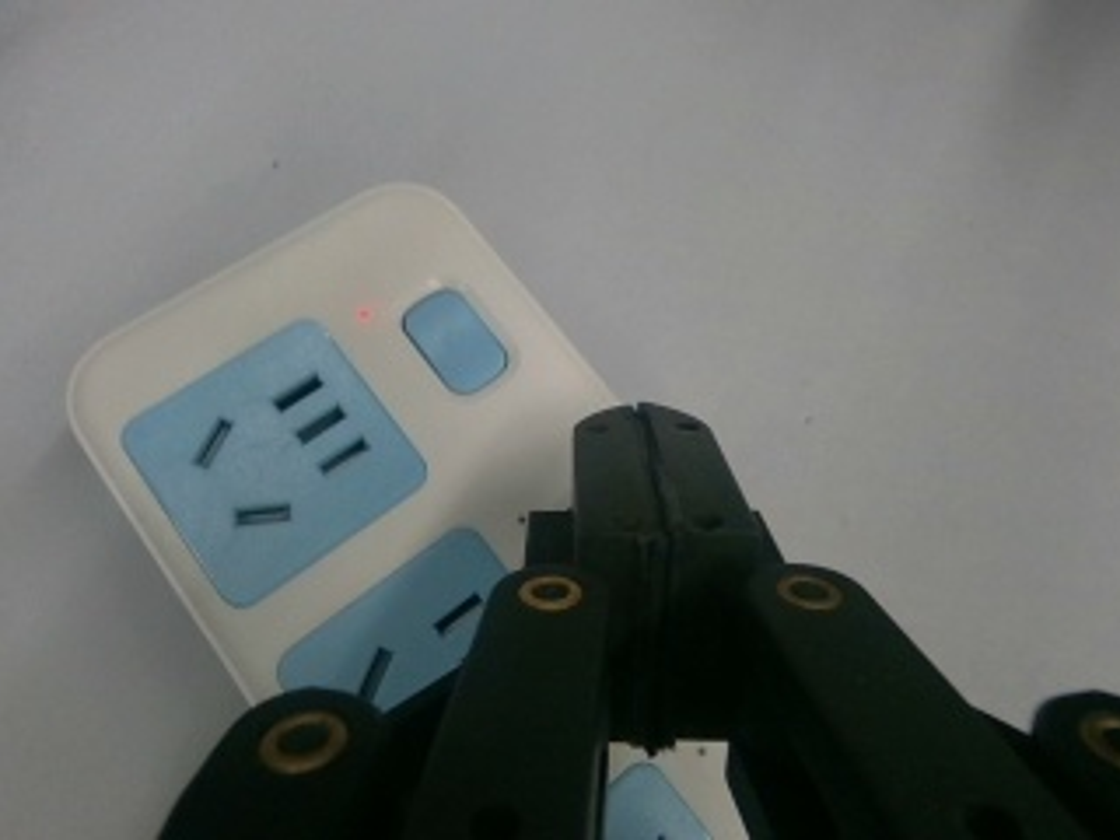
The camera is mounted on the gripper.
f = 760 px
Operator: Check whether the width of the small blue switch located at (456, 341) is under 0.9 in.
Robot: Yes
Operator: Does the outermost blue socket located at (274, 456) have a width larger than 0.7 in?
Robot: Yes
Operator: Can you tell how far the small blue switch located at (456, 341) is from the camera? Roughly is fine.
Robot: Approx. 5 in
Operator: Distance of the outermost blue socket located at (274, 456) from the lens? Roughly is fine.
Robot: Approx. 5 in
